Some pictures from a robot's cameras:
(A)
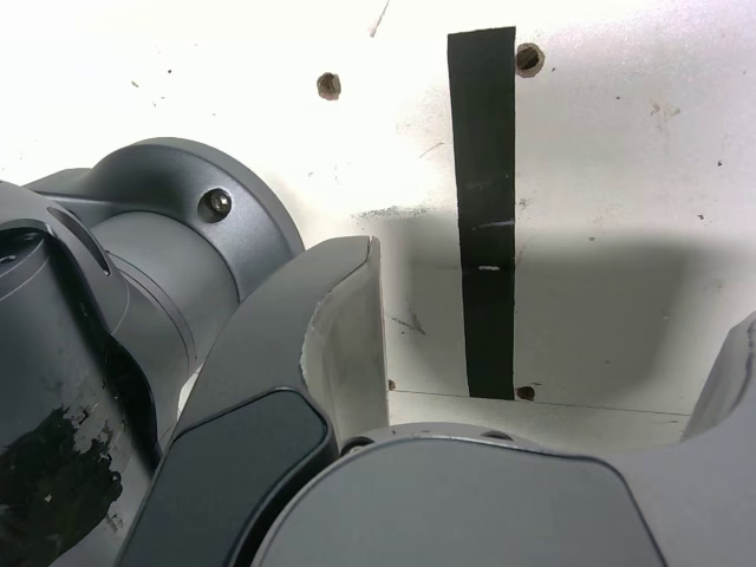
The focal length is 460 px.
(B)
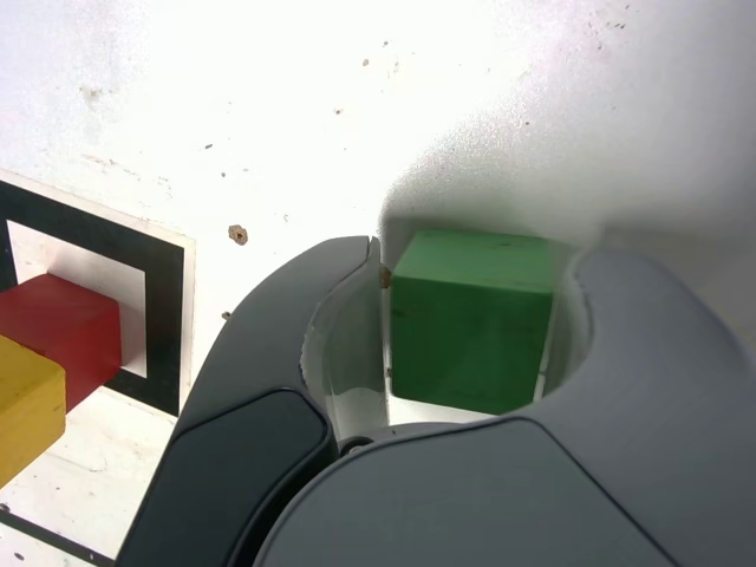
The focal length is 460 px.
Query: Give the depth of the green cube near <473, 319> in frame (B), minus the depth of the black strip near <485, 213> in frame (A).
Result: -2 inches.
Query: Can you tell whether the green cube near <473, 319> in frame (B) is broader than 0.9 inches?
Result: Yes.
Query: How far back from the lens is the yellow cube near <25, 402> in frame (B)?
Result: 6 inches.
